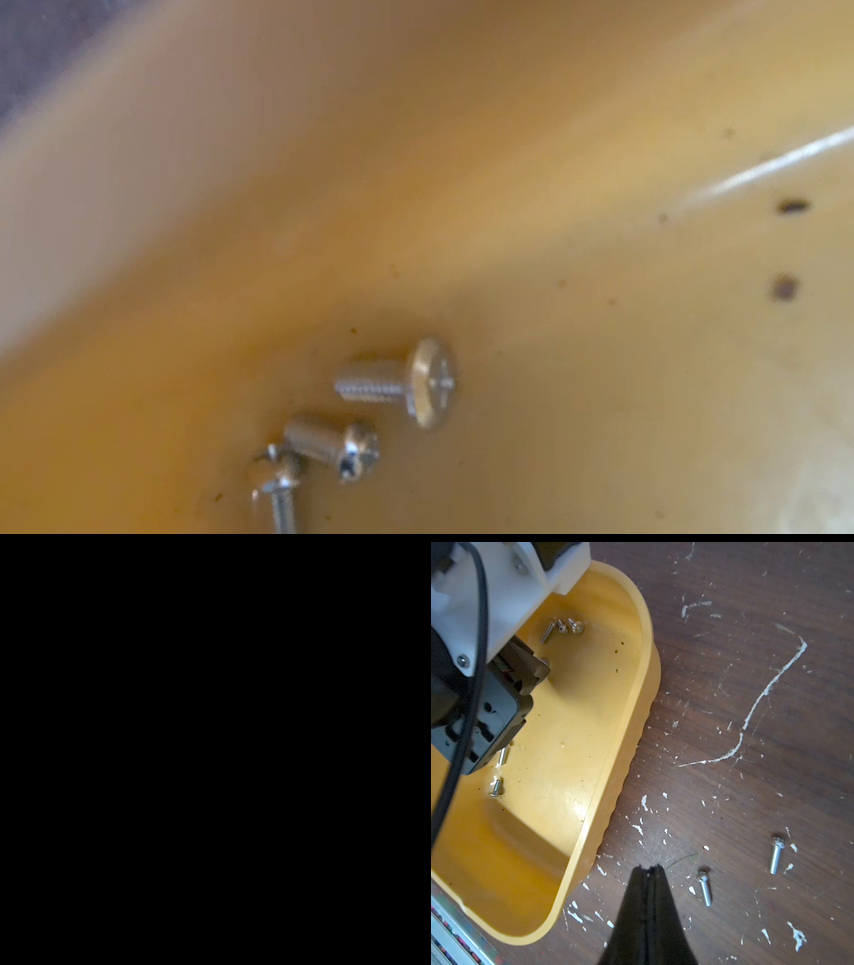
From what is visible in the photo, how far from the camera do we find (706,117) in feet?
0.238

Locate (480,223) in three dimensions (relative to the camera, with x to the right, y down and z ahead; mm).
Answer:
(6, -5, 79)

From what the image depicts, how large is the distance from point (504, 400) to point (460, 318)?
0.012 meters

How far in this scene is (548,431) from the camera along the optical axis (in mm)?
81

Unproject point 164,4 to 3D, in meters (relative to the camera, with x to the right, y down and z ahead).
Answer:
(-0.037, -0.034, 0.089)

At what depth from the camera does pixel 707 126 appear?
73mm

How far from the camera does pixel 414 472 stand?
0.086m

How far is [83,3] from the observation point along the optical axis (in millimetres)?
92

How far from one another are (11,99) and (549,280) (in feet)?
0.291

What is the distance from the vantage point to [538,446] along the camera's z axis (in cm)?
8.2

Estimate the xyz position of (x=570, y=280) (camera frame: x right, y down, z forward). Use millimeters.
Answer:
(17, 2, 78)

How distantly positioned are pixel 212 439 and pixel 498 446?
44mm

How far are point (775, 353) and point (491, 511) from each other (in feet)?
0.129

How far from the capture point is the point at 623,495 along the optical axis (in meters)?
0.081

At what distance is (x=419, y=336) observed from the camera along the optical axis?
0.083m

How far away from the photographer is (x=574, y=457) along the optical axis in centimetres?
8.1

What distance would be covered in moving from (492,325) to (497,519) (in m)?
0.026
